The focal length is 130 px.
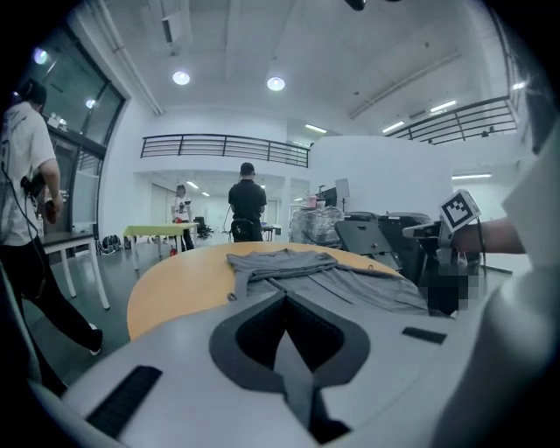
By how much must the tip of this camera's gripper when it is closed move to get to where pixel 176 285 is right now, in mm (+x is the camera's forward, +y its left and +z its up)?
(181, 304, -115)

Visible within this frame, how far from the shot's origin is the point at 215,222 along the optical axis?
7.31 meters

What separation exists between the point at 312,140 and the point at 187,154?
218.52 inches

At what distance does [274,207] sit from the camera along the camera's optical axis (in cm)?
868.5

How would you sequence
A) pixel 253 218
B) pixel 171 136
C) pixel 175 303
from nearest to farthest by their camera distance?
pixel 175 303 < pixel 253 218 < pixel 171 136

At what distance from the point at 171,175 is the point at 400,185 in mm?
6484

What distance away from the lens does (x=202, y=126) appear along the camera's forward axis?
352.9cm

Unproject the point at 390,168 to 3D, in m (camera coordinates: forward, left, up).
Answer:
(1.872, -1.932, 1.019)

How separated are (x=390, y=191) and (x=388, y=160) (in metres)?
0.58

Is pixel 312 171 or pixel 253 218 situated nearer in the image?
pixel 253 218

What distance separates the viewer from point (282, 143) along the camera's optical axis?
14.336ft

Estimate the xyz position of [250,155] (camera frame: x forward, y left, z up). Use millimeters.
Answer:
(4122, 1084, 2379)

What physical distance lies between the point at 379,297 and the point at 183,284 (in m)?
0.54

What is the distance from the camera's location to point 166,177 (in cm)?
398.3

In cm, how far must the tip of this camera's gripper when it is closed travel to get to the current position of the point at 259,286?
27.2

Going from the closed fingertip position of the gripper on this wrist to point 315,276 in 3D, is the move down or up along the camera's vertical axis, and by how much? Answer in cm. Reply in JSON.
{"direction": "down", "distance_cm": 12.4}

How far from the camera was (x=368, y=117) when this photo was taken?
15.022 feet

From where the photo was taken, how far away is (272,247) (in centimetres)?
86.7

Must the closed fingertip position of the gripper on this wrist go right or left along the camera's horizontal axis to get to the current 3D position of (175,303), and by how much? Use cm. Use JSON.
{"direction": "left", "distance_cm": 25.0}

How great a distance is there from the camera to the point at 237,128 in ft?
12.84

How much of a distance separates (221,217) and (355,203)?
276.42 inches

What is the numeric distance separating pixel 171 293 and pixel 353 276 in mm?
558

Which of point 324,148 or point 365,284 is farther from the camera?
point 324,148

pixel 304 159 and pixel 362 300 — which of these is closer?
pixel 362 300

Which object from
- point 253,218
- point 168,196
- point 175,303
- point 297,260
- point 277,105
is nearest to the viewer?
point 175,303

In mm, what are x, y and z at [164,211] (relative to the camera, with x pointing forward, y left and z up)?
(5131, 5739, 675)

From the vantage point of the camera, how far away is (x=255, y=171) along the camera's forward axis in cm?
409.3
